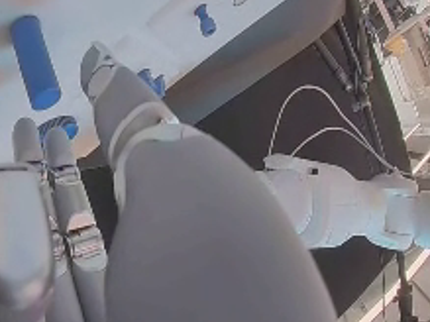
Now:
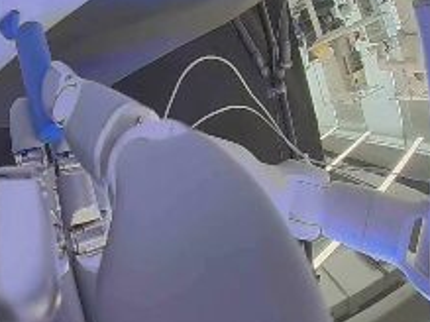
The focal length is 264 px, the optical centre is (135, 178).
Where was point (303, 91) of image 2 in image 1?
[385, 98]
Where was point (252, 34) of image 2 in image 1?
[334, 53]
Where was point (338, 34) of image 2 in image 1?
[410, 24]
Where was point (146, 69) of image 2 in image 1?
[235, 102]
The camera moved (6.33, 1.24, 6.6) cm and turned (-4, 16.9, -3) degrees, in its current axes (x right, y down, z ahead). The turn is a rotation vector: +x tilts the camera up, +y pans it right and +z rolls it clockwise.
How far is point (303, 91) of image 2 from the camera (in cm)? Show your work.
In image 1: (385, 98)
Lens distortion: too large to triangulate
Depth ≈ 121.8 cm
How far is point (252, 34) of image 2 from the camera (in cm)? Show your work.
In image 1: (334, 53)
Lens distortion: too large to triangulate
Depth ≈ 65.5 cm
